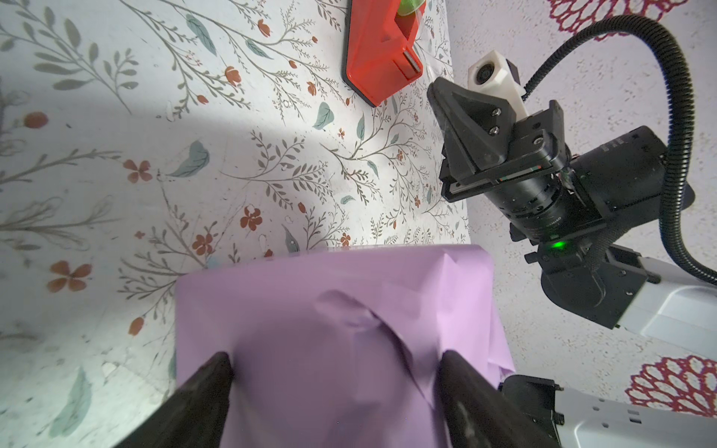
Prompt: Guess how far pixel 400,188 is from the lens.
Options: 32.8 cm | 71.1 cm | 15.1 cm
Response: 32.8 cm

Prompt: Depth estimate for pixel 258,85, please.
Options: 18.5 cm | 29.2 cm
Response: 18.5 cm

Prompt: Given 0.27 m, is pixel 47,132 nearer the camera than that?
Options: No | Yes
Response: Yes

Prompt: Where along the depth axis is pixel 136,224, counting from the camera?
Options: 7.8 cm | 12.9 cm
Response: 12.9 cm

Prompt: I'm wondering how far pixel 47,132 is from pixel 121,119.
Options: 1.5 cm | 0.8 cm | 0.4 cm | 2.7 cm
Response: 2.7 cm

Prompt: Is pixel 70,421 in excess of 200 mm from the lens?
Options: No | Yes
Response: No

